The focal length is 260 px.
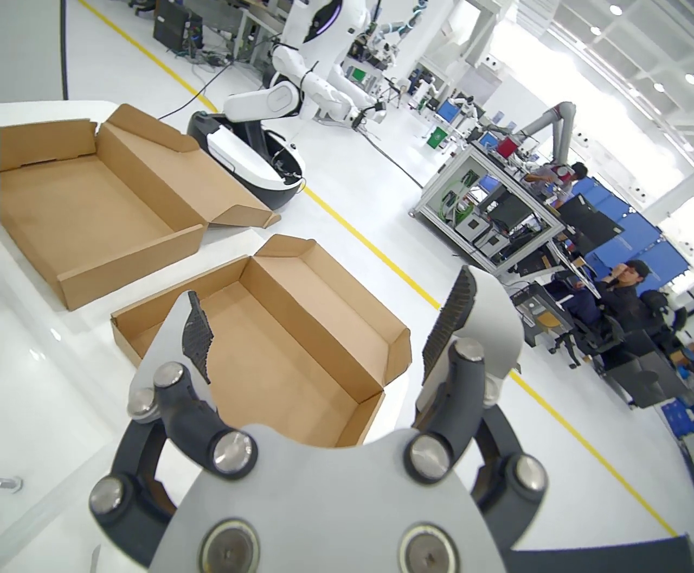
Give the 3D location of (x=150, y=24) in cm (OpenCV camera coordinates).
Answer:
(-210.3, -301.0, 280.7)

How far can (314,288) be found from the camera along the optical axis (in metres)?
0.542

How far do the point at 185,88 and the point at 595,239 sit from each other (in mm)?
3919

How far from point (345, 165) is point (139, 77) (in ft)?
6.461

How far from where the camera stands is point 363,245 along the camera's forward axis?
2.085m

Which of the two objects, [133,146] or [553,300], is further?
[553,300]

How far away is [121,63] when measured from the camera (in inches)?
81.60

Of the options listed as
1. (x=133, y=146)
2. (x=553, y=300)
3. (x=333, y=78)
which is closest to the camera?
(x=133, y=146)

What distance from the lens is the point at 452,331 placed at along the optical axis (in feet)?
0.294

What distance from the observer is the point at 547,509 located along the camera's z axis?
1.402m

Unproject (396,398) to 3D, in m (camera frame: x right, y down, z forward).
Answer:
(0.115, 0.209, 0.455)

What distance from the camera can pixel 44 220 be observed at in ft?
1.238

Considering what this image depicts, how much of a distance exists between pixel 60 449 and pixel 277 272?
33.9cm

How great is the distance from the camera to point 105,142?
481mm

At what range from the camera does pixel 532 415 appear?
1.844m

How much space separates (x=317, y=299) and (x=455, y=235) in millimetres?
2761

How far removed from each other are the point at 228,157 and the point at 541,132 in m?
3.484

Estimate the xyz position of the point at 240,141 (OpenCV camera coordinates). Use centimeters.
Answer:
(-53.4, -81.4, 151.4)

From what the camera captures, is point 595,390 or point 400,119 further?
point 400,119

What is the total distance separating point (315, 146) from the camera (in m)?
2.799

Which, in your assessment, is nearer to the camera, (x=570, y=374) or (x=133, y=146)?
(x=133, y=146)

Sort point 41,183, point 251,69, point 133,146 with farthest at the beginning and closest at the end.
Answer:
1. point 251,69
2. point 133,146
3. point 41,183

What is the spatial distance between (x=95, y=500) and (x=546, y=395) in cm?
293.6
